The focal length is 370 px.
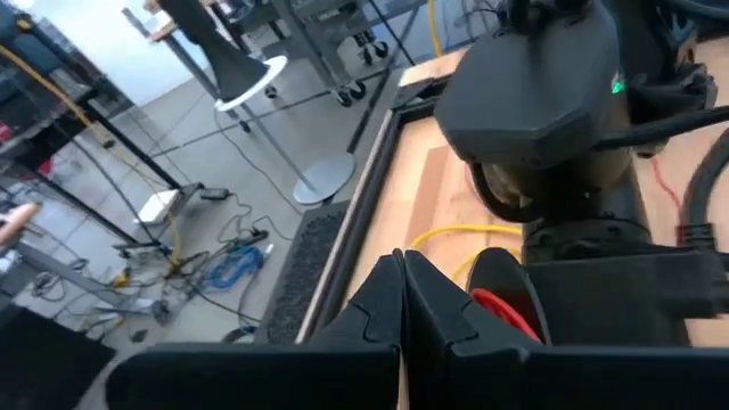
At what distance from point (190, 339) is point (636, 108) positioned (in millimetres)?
1886

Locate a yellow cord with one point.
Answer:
(463, 229)

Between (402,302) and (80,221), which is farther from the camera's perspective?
(80,221)

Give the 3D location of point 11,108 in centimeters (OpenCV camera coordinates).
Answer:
(-180.9, -50.9, 185.8)

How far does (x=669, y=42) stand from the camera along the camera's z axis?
17.3cm

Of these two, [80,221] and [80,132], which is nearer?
[80,132]

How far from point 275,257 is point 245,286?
19.0cm

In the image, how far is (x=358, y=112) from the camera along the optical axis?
7.939 feet

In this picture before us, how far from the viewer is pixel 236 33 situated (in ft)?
10.40

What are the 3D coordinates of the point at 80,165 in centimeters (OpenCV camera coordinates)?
(-270.5, -40.5, 343.4)

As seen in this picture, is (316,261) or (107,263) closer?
(316,261)

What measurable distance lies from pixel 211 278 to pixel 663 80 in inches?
78.84

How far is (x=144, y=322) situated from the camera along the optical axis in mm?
1953

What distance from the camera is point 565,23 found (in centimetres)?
13.5

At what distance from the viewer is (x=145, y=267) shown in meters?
2.39

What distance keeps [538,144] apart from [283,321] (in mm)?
621

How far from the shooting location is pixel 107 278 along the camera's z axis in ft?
8.11

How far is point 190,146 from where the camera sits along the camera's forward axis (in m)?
3.68
